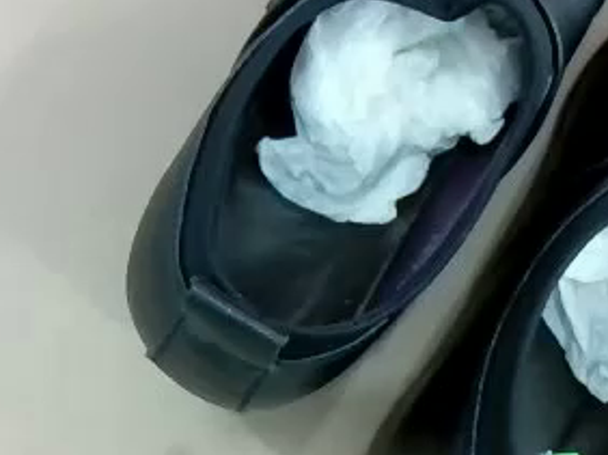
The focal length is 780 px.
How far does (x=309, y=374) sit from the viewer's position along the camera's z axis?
0.602ft

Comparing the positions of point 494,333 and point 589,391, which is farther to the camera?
point 589,391

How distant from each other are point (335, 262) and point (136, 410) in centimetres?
8.4

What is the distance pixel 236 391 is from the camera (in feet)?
0.605

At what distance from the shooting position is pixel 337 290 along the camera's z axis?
0.736ft

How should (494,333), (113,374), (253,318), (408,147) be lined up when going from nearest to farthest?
(253,318) < (494,333) < (408,147) < (113,374)

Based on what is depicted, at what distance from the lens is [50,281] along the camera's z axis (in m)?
0.253

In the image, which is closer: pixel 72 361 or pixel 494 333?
pixel 494 333

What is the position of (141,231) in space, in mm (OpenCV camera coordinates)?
(-42, 1, 200)

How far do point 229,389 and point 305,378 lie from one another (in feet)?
0.060

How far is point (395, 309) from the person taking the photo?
0.179 metres

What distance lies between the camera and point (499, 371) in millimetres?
186

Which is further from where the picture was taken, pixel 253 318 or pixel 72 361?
pixel 72 361

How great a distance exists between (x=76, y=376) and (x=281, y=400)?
0.086m

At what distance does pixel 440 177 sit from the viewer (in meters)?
0.223

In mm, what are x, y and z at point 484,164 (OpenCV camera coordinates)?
(48, -17, 208)

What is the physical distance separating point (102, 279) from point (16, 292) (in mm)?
30

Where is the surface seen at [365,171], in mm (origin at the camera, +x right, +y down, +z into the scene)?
(18, -16, 225)

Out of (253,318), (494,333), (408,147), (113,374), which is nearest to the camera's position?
(253,318)

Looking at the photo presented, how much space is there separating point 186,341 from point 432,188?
0.087 metres

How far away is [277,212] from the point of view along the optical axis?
0.233m

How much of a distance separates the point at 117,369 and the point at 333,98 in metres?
0.113

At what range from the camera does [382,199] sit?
0.770 feet
